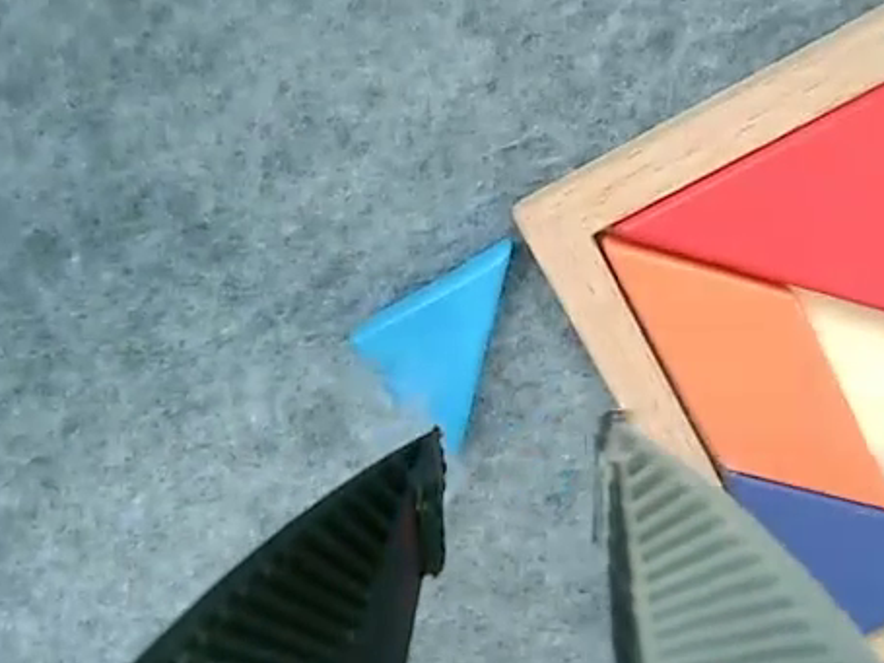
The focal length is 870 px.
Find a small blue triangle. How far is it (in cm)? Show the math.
Position in the image: (440, 341)
Opposite edges: (373, 316), (486, 347)
Size in the image = sqrt((486 - 373)^2 + (347 - 316)^2) = 117 px
Actual size ≈ 2.2 cm
Depth = focal length * actual size / size in the image = 870 * 2.2 / 117 = 16.4 cm
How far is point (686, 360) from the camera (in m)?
0.16
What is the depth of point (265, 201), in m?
0.16
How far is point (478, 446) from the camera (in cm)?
17.5
